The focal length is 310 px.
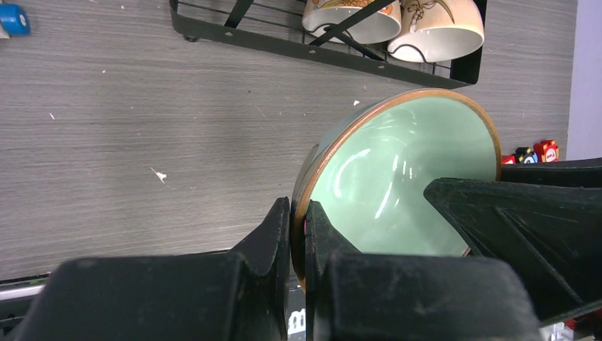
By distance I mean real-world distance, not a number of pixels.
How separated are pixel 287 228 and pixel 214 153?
28.5 cm

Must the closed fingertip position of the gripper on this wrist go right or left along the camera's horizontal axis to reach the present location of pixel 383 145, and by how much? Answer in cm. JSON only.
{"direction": "right", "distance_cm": 4.8}

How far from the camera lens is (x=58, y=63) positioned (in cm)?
31.4

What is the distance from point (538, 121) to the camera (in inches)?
23.64

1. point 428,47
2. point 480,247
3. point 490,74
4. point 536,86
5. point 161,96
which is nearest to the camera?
point 480,247

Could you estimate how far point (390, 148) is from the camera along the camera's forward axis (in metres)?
0.170

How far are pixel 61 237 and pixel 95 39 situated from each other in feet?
0.710

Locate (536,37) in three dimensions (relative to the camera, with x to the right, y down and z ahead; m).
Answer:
(0.448, -0.257, 0.577)

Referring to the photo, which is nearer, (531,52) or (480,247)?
(480,247)

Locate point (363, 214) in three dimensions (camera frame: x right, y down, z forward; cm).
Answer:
(3.7, 2.5, 18.1)

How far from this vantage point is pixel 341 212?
6.83 inches

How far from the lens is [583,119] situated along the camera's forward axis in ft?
2.049

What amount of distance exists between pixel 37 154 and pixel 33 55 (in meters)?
0.099

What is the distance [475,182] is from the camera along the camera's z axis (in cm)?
15.5

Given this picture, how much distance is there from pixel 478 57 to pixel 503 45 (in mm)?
174

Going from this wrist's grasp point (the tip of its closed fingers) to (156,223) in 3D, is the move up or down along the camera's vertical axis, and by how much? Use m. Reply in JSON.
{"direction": "down", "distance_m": 0.043}

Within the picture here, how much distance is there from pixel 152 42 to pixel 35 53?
110mm

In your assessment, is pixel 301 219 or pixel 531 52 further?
pixel 531 52

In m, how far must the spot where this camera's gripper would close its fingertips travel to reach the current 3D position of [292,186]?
0.272

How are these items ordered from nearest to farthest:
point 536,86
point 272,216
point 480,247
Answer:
point 272,216
point 480,247
point 536,86

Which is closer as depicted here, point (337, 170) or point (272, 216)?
point (272, 216)

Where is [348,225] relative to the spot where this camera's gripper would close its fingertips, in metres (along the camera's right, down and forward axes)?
(0.030, 0.013, 0.027)

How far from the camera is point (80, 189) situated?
0.331m

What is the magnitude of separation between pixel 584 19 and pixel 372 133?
0.755 meters

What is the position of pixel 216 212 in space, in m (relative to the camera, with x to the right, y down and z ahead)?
(-0.106, 0.051, 0.387)

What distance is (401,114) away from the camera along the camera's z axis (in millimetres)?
150

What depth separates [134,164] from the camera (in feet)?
1.144
